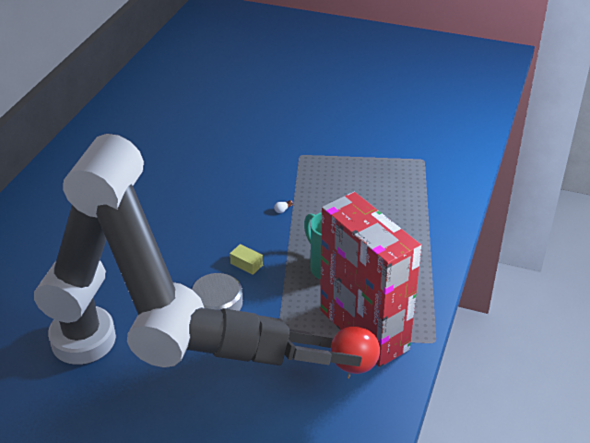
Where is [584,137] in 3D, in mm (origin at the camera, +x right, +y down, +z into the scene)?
(983, -287, 2993)

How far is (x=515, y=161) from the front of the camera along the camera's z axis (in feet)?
7.615

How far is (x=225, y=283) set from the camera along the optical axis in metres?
1.445

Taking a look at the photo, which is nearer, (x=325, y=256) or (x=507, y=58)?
(x=325, y=256)

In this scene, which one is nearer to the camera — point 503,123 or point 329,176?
point 329,176

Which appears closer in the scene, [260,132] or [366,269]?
[366,269]

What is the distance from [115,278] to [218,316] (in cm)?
39.8

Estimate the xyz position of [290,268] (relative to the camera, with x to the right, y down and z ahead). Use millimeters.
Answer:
(-7, 81, 1522)

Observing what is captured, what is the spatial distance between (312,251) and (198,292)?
20.3 centimetres

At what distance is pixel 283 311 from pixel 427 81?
2.557ft

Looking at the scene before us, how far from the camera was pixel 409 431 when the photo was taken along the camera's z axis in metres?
1.261

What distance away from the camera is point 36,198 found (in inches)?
65.95

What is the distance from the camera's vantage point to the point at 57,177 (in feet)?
5.661

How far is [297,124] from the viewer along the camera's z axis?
6.102 ft

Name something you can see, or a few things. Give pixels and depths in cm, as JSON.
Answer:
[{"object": "box", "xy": [369, 273], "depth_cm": 126.3}, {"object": "can", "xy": [218, 292], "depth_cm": 143.0}]

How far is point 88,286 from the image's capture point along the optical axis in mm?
1293

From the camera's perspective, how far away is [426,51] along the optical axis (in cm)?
208.9

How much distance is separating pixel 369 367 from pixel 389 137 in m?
0.707
